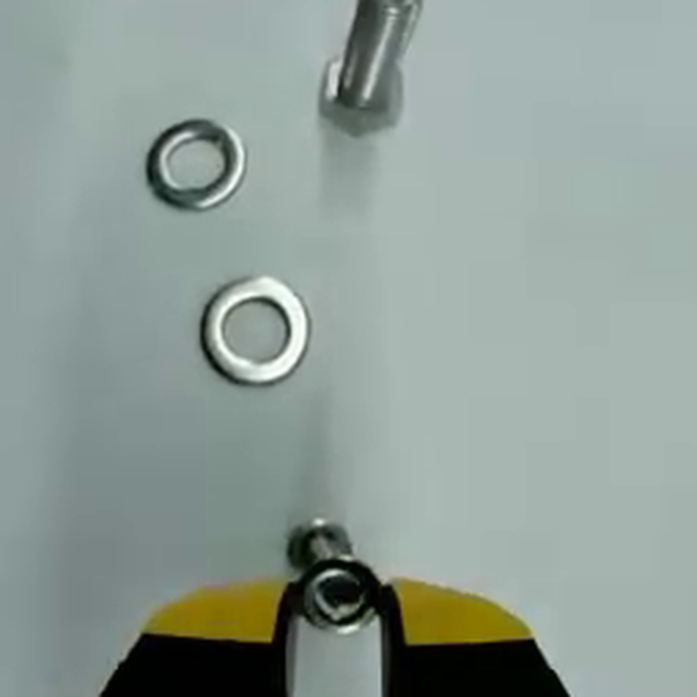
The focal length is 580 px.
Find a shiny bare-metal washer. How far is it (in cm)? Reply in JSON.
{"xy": [273, 292], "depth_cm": 19.3}
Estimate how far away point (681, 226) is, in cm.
21.9
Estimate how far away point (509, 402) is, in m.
0.196
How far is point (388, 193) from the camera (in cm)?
20.6
